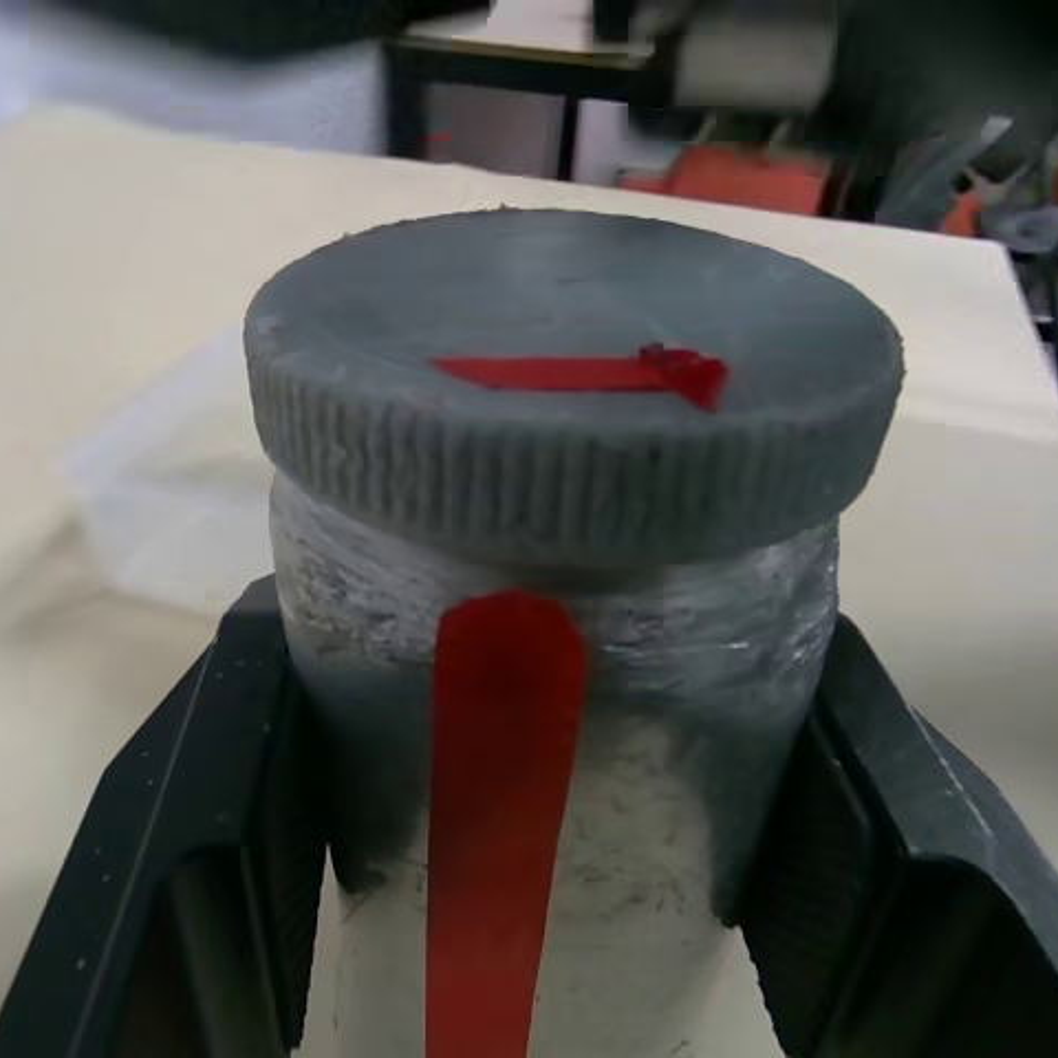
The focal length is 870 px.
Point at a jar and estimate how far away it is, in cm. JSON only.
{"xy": [699, 717], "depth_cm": 6.1}
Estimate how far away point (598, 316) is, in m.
0.064
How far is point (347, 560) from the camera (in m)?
0.061
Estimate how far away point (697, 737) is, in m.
0.061
